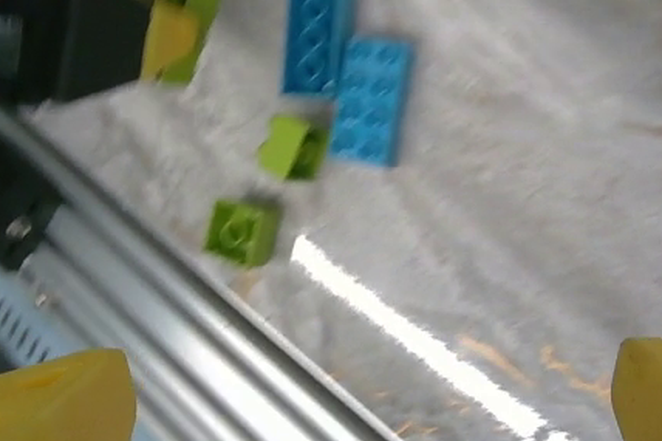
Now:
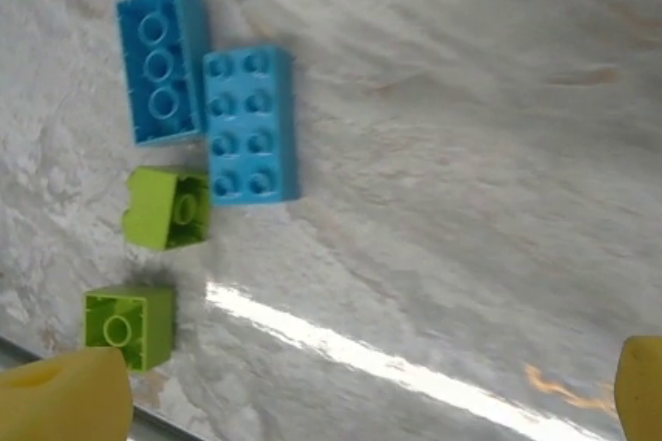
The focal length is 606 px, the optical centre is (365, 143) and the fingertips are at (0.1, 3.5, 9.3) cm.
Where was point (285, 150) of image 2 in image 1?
[394, 128]
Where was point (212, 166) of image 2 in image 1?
[335, 126]
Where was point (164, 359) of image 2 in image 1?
[261, 264]
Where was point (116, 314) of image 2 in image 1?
[234, 220]
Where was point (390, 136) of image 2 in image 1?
[480, 137]
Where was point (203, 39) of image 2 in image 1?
[350, 24]
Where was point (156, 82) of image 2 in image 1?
[308, 50]
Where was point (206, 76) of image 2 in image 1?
[347, 54]
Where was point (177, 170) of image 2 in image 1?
[306, 122]
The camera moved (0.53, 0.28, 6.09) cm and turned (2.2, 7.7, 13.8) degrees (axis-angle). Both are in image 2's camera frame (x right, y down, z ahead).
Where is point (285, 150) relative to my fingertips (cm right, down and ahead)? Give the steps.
Same point in image 1: (394, 128)
Lens distortion: small
With the camera's turn undone = (394, 128) rotated by (-2.2, -7.7, -13.8) degrees = (312, 154)
Shift in x = 312 - 285 = 27 px
Pixels from centre = 312 - 365 = -53 px
Depth = (focal length · move right - pixels from centre · move ahead) / shift = (606 · 0.53 - (-53) · 6.09) / 27 = (321.18 - (-322.77)) / 27 = 643.95 / 27 = 23.9 cm
Right of the camera = (x - centre x) · depth / focal length = (285 - 365) · 23.9 / 606 = -3.2 cm
Down from the camera = (y - centre y) · depth / focal length = (150 - 143) · 23.9 / 606 = 0.3 cm
From the fingertips = (right, down, depth) - fingertips = (-3.2, 0.3, 23.9) - (0.1, 3.5, 9.3) = (-3.3, -3.2, 14.6) cm
Between the fingers? no
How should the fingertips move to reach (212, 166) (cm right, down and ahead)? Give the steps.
Same point in image 1: (335, 126)
Lens distortion: small
With the camera's turn undone = (335, 126) rotated by (-2.2, -7.7, -13.8) degrees = (253, 167)
Shift in x = 253 - 212 = 41 px
Pixels from centre = 253 - 365 = -112 px
Depth = (focal length · move right - pixels from centre · move ahead) / shift = (606 · 0.53 - (-112) · 6.09) / 41 = (321.18 - (-682.08)) / 41 = 1003.26 / 41 = 24.5 cm
Right of the camera = (x - centre x) · depth / focal length = (212 - 365) · 24.5 / 606 = -6.2 cm
Down from the camera = (y - centre y) · depth / focal length = (166 - 143) · 24.5 / 606 = 0.9 cm
From the fingertips = (right, down, depth) - fingertips = (-6.2, 0.9, 24.5) - (0.1, 3.5, 9.3) = (-6.3, -2.6, 15.2) cm
Between the fingers? no
